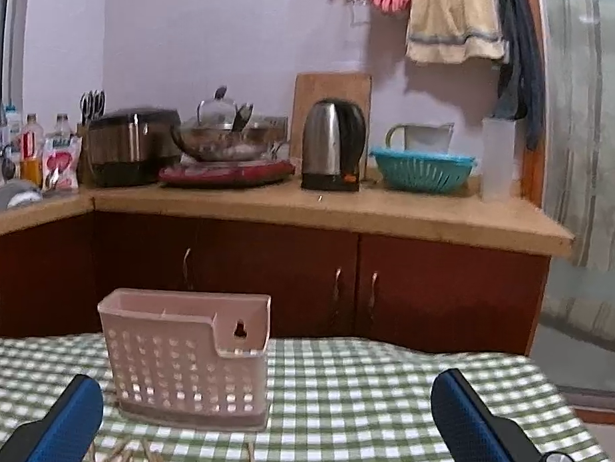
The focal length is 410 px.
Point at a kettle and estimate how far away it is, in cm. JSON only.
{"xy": [335, 129], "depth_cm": 94.3}
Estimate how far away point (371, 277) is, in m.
0.783
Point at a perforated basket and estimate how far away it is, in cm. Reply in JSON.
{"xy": [187, 357], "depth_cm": 42.0}
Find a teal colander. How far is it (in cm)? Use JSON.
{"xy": [409, 171], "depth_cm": 96.6}
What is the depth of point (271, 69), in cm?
132.2
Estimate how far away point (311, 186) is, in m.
1.002
